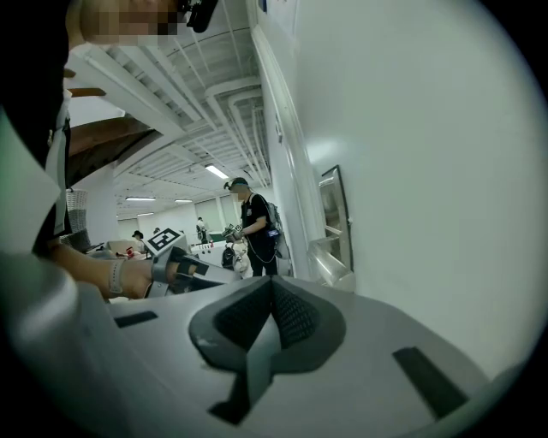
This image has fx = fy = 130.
> Compare the depth of the surface at column 247, row 125 and the surface at column 333, row 296; which is closer to the camera?
the surface at column 333, row 296
> What's the distance from my viewpoint to the surface at column 294, row 152? Answer in centimetres.
35.6 centimetres
> the depth at the surface at column 234, row 109? Answer in centimetres.
113.5 centimetres
> Depth reading at the surface at column 163, row 150? Answer in centimetres.
150.0 centimetres
> Going by depth from the camera, is the surface at column 205, row 119 the nearer one relative to the surface at column 300, row 145? (Y/N)
N
> Report the point-to-point distance between the surface at column 163, row 150 and the surface at column 247, row 125. Answer in centimetres.
136.4 centimetres
